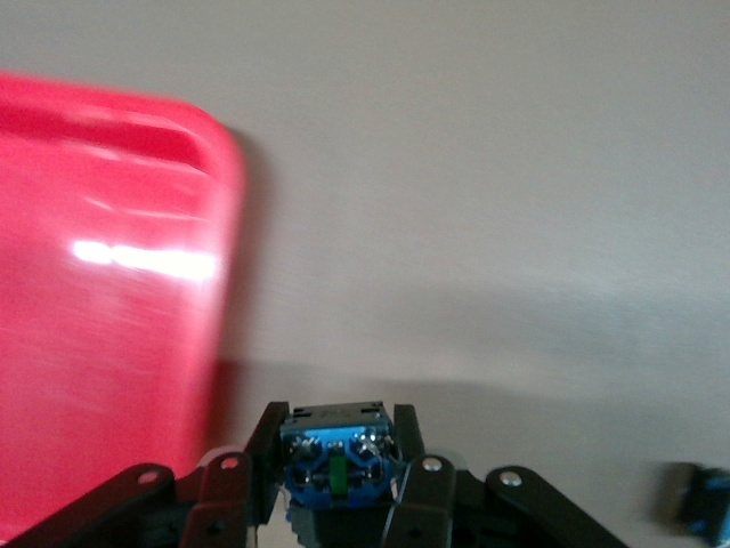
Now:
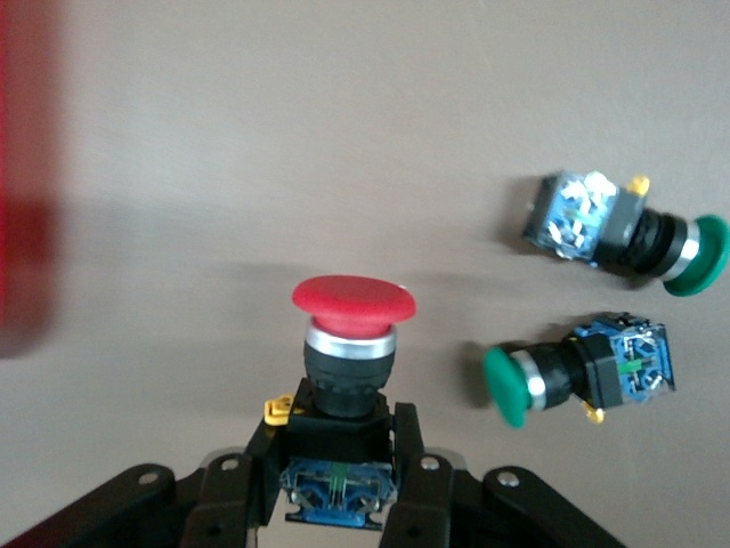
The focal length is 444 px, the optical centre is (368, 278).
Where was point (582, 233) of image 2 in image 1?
out of view
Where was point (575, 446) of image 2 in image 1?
out of view
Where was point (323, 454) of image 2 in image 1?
moved
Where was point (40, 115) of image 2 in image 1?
[226, 384]
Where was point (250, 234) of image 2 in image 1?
hidden
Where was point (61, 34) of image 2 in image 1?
[256, 316]
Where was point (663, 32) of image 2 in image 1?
out of view
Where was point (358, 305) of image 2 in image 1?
out of view
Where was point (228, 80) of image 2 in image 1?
[405, 362]
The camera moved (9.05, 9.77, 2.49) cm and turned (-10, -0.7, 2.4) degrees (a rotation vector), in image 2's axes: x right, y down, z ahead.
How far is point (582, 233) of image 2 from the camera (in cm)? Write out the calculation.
Same point in image 1: out of view, so can't triangulate
Depth by eye ≈ 18.9 cm
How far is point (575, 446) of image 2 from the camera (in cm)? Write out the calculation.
Same point in image 1: out of view, so can't triangulate
Depth by eye ≈ 23.4 cm
